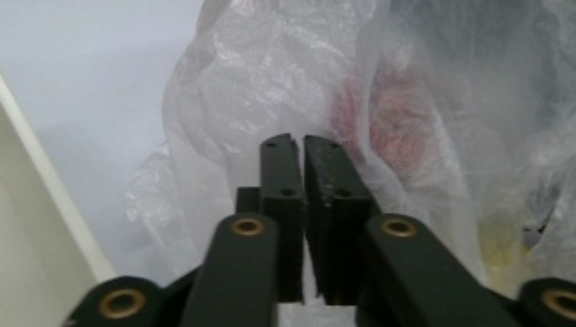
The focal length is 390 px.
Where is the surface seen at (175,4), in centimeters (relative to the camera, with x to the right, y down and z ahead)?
(-10.3, -14.5, 34.4)

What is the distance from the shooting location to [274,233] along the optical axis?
71 millimetres

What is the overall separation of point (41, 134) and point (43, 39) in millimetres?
94

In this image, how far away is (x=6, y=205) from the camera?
17.3 cm

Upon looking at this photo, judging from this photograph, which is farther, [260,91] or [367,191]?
[260,91]

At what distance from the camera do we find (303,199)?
82 millimetres

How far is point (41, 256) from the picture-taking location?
159mm

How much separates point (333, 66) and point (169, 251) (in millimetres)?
120

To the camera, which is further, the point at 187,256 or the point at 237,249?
the point at 187,256

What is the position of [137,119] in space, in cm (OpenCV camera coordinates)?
(-9.6, -2.8, 24.0)

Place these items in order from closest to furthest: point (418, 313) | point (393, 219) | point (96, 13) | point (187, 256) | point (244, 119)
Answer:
point (418, 313) → point (393, 219) → point (244, 119) → point (187, 256) → point (96, 13)

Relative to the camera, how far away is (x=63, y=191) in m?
0.11

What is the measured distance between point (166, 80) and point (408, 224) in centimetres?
23.7

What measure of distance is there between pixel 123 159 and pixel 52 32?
0.13 metres

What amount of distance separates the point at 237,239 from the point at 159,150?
16.0cm

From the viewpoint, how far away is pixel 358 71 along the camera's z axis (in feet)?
0.41

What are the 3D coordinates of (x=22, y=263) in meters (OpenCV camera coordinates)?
(-0.116, 0.044, 0.160)

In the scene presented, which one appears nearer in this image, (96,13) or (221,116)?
(221,116)

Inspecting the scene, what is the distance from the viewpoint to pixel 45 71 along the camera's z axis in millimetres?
244

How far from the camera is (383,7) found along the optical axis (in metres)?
0.13

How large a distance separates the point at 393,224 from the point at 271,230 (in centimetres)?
2.4

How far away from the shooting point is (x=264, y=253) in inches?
2.59

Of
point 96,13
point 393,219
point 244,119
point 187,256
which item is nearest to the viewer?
point 393,219
